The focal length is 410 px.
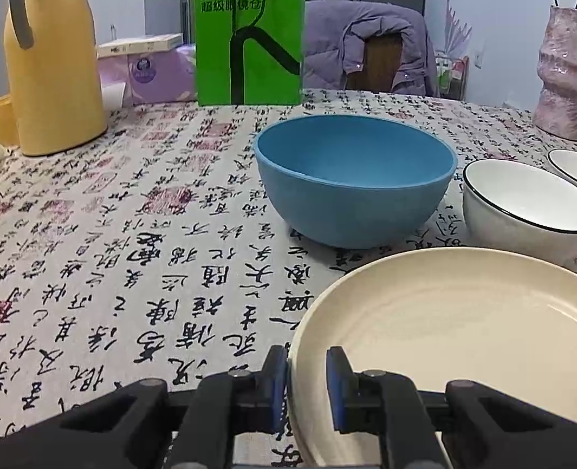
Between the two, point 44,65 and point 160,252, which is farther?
point 44,65

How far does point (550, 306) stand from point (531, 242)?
1.86 inches

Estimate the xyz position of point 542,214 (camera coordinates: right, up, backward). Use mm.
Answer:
(219, 20, -301)

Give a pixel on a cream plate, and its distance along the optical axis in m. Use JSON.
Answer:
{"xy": [473, 329], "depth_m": 0.206}

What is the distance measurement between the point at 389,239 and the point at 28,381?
25.1cm

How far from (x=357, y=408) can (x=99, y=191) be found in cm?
37.7

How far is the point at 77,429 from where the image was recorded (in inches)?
2.77

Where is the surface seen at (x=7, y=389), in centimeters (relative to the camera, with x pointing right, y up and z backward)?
(-17.0, -8.9, -18.7)

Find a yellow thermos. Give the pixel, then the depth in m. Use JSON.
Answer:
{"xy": [50, 52], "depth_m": 0.432}

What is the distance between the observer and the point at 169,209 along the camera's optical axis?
1.177 feet

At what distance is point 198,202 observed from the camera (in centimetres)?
37.1

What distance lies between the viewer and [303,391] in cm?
15.1

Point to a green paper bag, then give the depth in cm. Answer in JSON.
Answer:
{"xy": [251, 25], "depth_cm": 58.4}

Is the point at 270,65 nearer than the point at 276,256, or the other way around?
the point at 276,256

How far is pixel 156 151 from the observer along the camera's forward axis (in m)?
0.48

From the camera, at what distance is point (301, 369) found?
6.22 inches

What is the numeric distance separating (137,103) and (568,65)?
780 millimetres

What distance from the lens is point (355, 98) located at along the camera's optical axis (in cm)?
70.5

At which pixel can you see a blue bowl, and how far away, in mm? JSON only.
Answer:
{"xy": [354, 188], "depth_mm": 233}

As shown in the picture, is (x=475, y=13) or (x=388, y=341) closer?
(x=388, y=341)

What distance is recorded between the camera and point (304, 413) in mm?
142
